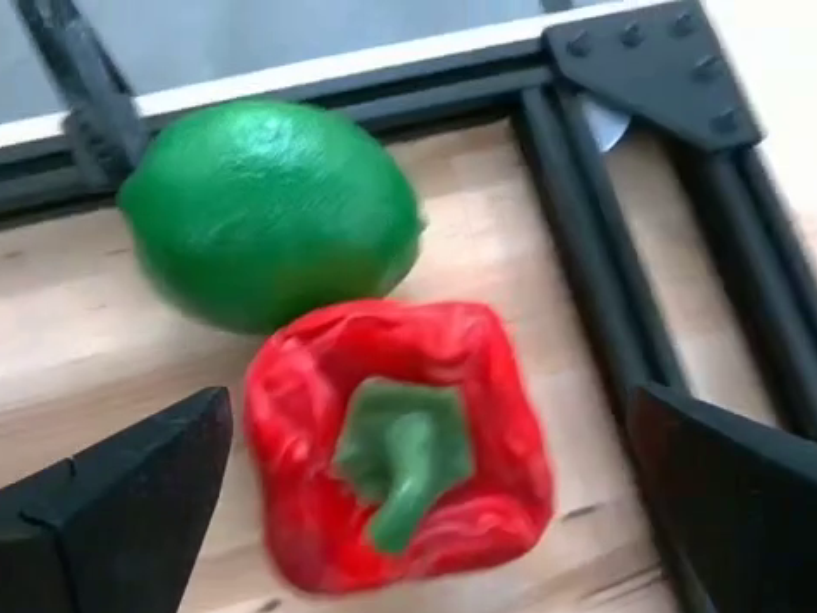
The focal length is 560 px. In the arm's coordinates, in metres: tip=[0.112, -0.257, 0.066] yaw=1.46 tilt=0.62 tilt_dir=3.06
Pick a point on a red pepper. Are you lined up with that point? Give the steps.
Red pepper: pixel (399, 441)
Where the gripper would land if lowered vertically: (434, 412)
Gap right in the image ≈ -0.007 m
Gap up in the image ≈ -0.007 m
Image right, in the arm's axes = (cos(yaw), sin(yaw)) = (cos(1.46), sin(1.46)) = (0.111, 0.994)
Image up, in the arm's axes = (-sin(yaw), cos(yaw)) = (-0.994, 0.111)
Move = gap right * image right + gap up * image up = -0.007 * (0.111, 0.994) + (-0.007) * (-0.994, 0.111) = (0.006, -0.008) m
New position = tip + move = (0.112, -0.257) + (0.006, -0.008) = (0.118, -0.265) m
Length of the move = sqrt(0.006^2 + (-0.008)^2) = 0.010 m
Lined up (within 0.02 m)? 0.010 < 0.02, so yes
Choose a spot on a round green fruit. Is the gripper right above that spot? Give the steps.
Round green fruit: pixel (266, 211)
Where the gripper would land if lowered vertically: (434, 412)
Gap right in the image ≈ -0.042 m
Gap up in the image ≈ 0.052 m
Image right, in the arm's axes = (cos(yaw), sin(yaw)) = (cos(1.46), sin(1.46)) = (0.111, 0.994)
Image up, in the arm's axes = (-sin(yaw), cos(yaw)) = (-0.994, 0.111)
Move = gap right * image right + gap up * image up = -0.042 * (0.111, 0.994) + 0.052 * (-0.994, 0.111) = (-0.056, -0.036) m
New position = tip + move = (0.112, -0.257) + (-0.056, -0.036) = (0.056, -0.293) m
Length of the move = sqrt((-0.056)^2 + (-0.036)^2) = 0.067 m
Lined up (within 0.02 m)? 0.067 >= 0.02, so no
